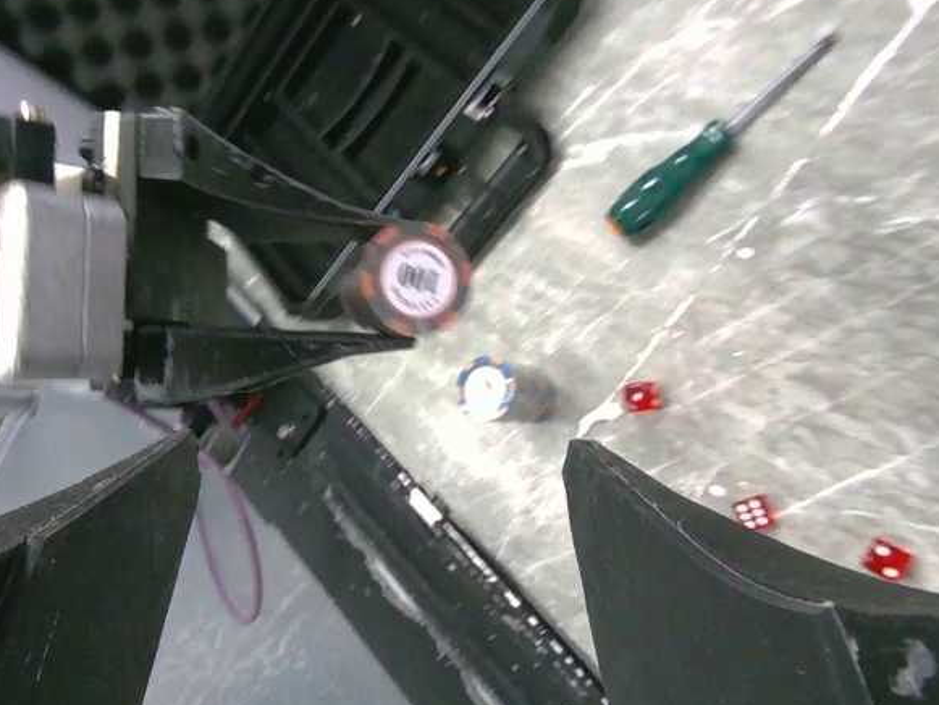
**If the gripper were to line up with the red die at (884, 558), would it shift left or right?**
Right.

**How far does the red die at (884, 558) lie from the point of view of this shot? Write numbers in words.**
Three hundred fifty-two millimetres.

